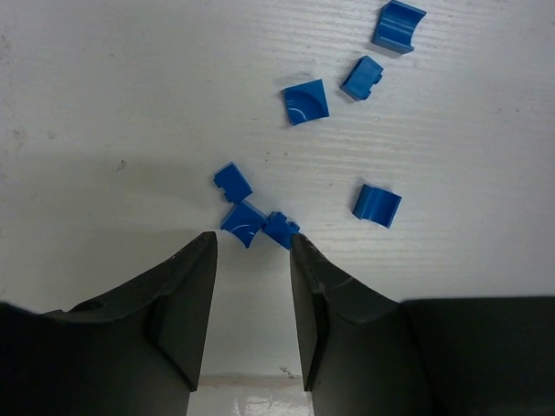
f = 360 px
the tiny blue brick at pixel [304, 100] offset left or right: Right 2.0 cm.
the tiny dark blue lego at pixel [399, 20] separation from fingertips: 10.9 cm.
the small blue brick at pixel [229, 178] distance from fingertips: 2.9 cm.
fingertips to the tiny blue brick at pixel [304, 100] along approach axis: 4.5 cm.
